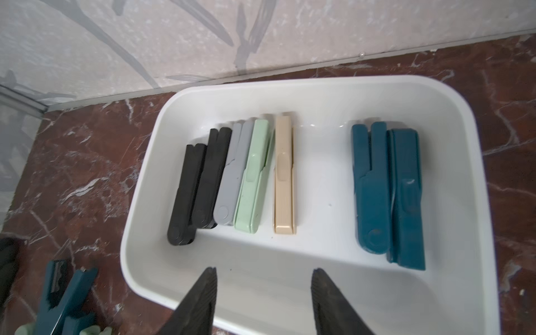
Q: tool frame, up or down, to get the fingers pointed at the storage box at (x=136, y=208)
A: Down.
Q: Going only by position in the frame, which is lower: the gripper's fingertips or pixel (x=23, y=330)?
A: Pixel (x=23, y=330).
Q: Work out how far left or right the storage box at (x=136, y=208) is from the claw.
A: 164mm left.
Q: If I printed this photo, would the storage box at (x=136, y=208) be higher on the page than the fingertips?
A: Yes.
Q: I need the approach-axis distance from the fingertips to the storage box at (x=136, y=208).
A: About 132mm.
